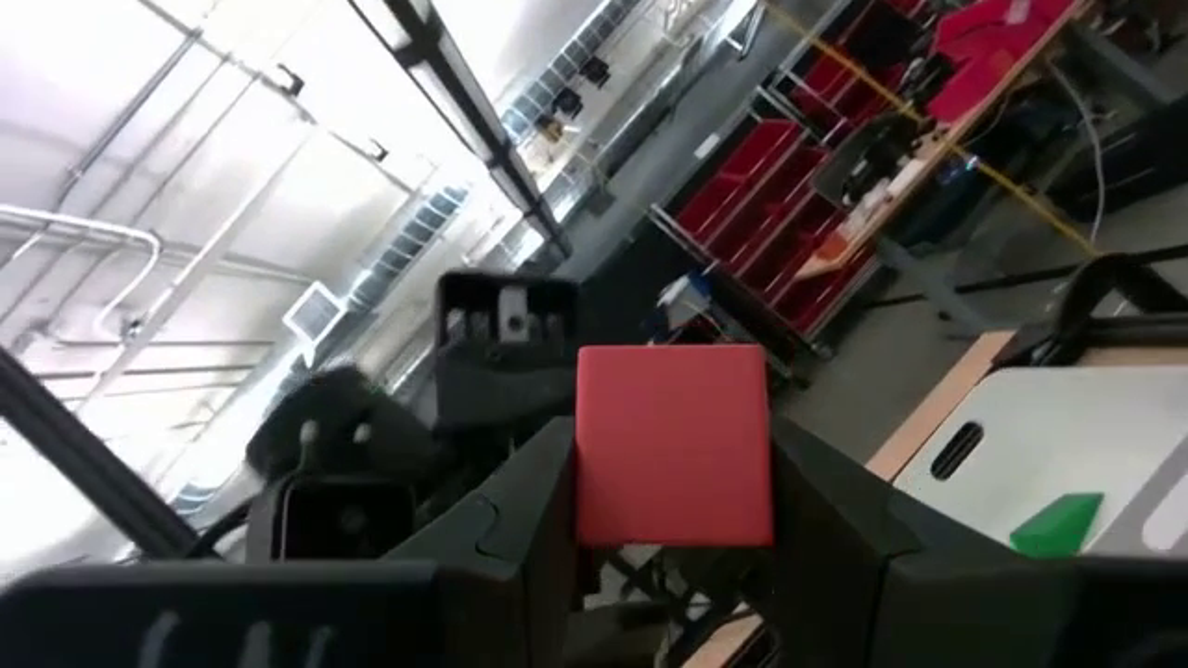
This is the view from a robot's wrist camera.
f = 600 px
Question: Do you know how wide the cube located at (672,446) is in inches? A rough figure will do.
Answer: 1 inch

